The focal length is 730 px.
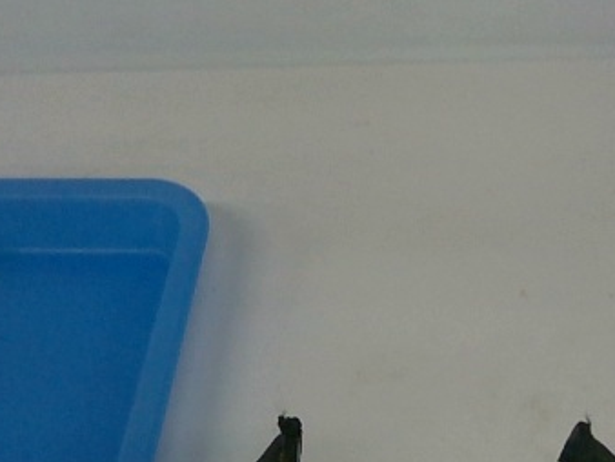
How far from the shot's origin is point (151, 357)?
0.967ft

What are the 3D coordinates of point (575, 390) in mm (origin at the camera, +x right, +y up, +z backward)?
(114, -68, -298)

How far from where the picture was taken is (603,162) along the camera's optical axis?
0.39 m

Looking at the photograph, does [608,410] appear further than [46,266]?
No

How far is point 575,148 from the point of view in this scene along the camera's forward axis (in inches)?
15.87

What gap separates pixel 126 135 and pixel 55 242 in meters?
0.10

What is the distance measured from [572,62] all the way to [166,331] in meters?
0.31

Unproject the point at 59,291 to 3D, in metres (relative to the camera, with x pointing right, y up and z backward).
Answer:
(-0.119, -0.030, -0.362)

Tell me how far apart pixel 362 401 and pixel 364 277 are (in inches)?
2.70

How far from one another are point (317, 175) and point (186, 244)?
0.326 ft

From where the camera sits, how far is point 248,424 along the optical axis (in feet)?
0.99

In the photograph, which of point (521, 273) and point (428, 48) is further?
point (428, 48)

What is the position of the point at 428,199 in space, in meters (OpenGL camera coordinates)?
(0.064, 0.016, -0.385)

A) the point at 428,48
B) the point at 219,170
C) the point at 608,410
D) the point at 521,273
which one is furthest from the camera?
the point at 428,48

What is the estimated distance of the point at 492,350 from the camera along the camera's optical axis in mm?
317

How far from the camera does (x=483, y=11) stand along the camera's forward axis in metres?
0.47

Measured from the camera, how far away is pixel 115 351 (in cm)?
33.4

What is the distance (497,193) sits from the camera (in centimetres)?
38.4

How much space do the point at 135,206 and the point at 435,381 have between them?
16.5cm

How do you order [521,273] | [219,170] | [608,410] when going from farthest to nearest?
[219,170]
[521,273]
[608,410]

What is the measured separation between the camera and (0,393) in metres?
0.33

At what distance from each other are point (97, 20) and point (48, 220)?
0.608ft

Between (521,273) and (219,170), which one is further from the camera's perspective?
(219,170)
